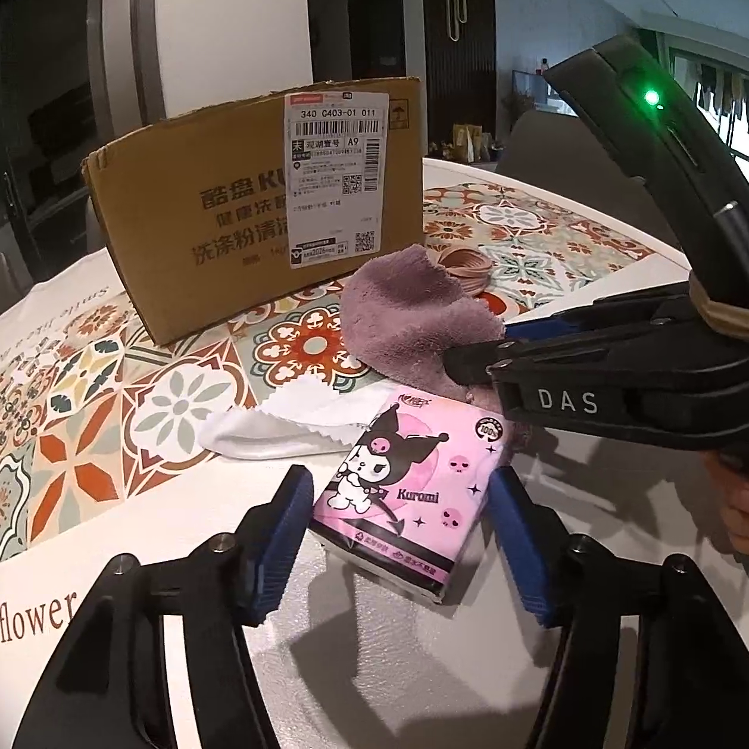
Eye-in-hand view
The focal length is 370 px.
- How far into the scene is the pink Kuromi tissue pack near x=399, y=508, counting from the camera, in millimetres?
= 112
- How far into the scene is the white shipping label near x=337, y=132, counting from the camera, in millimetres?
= 195
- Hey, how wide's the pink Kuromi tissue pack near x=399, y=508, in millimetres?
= 49
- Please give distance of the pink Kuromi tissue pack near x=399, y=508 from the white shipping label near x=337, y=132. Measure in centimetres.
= 22
